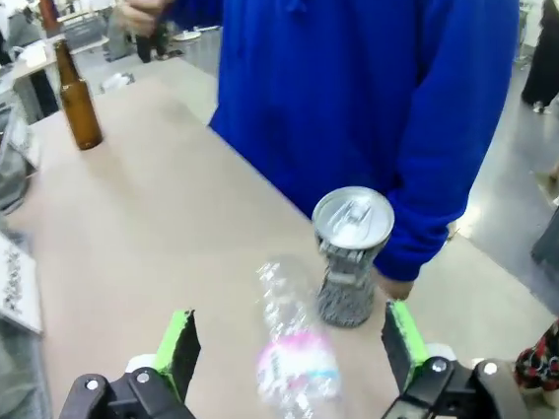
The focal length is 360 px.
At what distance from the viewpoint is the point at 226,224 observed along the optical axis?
15.03 inches

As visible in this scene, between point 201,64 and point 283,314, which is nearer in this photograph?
point 283,314

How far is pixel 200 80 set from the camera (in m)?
3.120

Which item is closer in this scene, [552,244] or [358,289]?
[358,289]

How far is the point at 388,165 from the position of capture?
407 millimetres

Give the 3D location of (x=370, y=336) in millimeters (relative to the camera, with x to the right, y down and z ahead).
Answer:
(74, 104, 272)

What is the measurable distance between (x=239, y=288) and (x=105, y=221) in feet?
0.660

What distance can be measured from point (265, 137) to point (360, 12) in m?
0.208

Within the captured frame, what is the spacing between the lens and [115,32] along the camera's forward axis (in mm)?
3915

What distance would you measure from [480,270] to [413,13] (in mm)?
1335

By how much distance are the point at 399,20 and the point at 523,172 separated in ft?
6.761

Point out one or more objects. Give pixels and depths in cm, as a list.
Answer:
- pink label (293, 357): 21.1 cm
- tan table (164, 224): 38.8 cm

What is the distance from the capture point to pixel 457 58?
0.276 m

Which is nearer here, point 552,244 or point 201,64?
point 552,244

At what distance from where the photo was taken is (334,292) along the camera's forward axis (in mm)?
263

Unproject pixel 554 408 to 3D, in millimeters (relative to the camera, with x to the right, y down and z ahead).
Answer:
(1063, 770, 909)

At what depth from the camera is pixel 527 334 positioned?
1.053 metres

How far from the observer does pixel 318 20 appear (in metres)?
0.336
